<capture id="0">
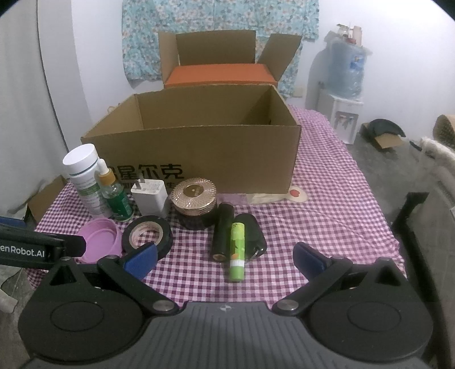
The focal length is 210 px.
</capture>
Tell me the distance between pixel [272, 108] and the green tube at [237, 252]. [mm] Roughly 293 mm.
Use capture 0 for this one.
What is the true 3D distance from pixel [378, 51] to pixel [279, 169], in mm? Roughly 1680 mm.
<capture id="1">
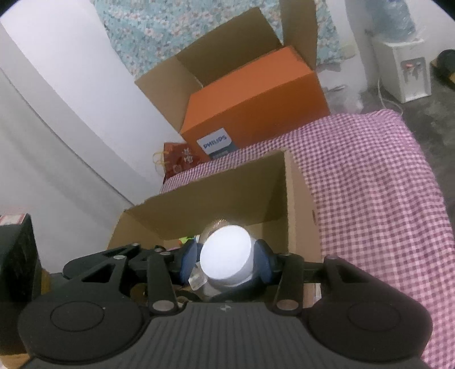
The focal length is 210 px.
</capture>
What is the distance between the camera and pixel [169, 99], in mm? Roughly 595 mm.
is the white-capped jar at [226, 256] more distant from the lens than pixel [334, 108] No.
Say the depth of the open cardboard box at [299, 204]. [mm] Roughly 165 mm.
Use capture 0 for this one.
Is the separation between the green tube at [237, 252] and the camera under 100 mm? No.
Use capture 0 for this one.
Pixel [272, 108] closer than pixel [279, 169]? No.
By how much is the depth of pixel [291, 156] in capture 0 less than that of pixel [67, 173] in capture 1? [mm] 685 mm.
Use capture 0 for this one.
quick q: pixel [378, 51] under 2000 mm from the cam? Yes.
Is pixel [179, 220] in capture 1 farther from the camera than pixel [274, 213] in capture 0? Yes.
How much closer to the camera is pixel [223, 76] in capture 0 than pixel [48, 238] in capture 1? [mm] 114 mm.
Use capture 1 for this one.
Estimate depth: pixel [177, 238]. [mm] Roughly 380 mm.
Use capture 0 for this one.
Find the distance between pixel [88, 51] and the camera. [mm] Roughly 741 mm.
